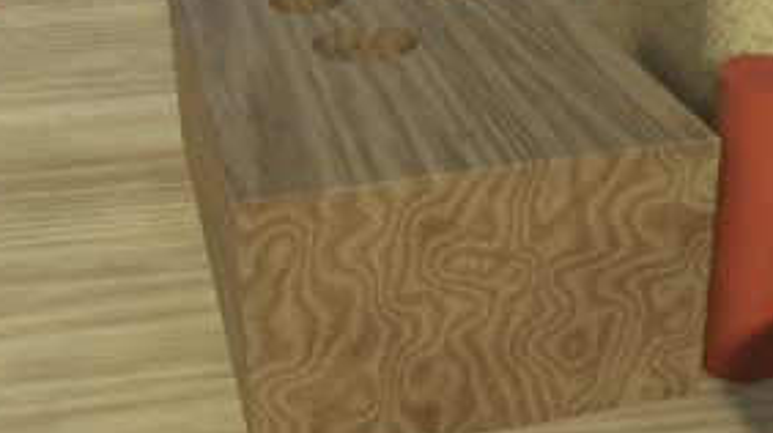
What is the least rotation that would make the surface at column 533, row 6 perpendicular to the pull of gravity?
Approximately 0 degrees

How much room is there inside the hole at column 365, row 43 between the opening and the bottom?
Approximately 0.5 cm

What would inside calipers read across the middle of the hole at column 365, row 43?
Approximately 2.7 cm

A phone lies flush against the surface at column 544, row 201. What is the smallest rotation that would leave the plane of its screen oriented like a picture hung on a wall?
Approximately 0 degrees

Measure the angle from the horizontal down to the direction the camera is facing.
Approximately 29 degrees

